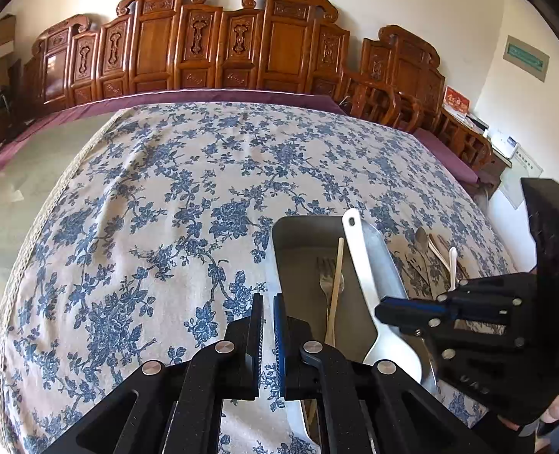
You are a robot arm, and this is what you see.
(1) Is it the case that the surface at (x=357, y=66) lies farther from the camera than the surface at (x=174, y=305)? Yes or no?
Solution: yes
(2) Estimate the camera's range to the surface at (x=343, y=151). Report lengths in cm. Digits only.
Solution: 48.0
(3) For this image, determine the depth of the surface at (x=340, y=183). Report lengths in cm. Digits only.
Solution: 39.1
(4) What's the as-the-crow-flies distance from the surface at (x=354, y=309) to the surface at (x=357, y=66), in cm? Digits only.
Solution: 143.6
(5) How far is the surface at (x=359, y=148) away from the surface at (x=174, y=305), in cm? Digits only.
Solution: 49.4
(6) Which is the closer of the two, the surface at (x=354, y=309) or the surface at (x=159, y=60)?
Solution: surface at (x=354, y=309)
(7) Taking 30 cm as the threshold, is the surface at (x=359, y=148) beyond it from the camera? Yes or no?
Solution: yes
